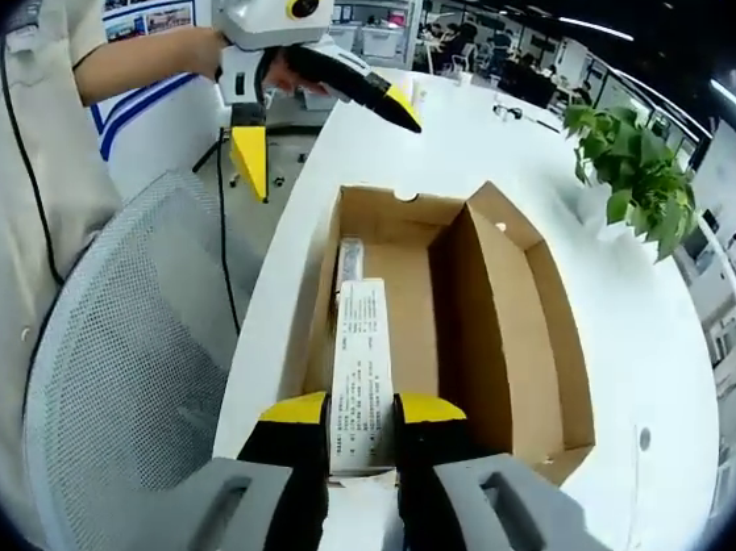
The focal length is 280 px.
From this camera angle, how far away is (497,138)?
2.242ft

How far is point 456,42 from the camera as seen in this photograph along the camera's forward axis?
3599mm

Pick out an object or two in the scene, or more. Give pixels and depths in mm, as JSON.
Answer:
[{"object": "long white printed tube", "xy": [361, 368], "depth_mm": 126}, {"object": "open brown cardboard box", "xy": [518, 342], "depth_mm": 225}]

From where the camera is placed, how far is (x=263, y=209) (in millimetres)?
1492

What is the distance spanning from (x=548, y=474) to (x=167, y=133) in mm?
2090

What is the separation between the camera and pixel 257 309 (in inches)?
11.78

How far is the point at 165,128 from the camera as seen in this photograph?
1.210 m

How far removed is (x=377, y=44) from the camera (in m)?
1.542

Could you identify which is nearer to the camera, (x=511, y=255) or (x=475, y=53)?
(x=511, y=255)

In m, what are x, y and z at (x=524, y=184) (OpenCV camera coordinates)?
(0.357, -0.205, 0.536)

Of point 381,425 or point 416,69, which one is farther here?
point 416,69

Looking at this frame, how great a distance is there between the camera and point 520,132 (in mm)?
772

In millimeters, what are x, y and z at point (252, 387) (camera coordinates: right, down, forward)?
(-116, 113, 246)

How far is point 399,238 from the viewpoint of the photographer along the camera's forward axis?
0.364 meters

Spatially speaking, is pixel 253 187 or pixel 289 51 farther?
pixel 289 51

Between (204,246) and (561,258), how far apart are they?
54.1 cm

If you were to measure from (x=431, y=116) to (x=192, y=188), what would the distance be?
71.5cm

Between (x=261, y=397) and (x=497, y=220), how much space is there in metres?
0.348
